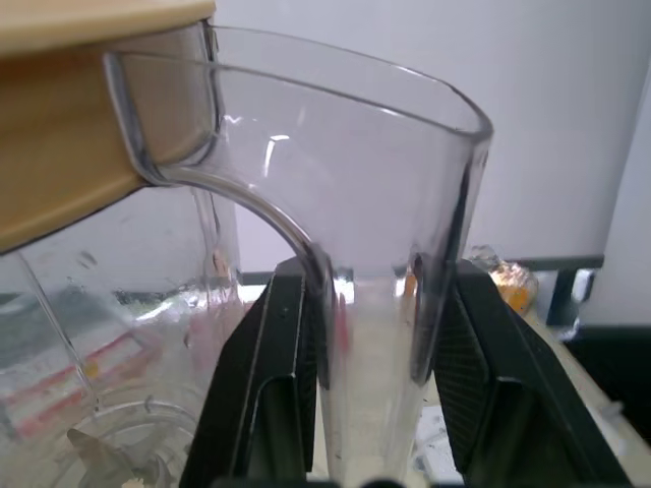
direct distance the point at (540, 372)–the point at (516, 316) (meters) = 0.01
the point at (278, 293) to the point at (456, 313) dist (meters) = 0.03
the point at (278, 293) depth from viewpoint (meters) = 0.07
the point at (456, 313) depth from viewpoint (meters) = 0.07
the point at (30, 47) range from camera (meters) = 0.06
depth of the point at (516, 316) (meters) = 0.07
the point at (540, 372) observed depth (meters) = 0.06
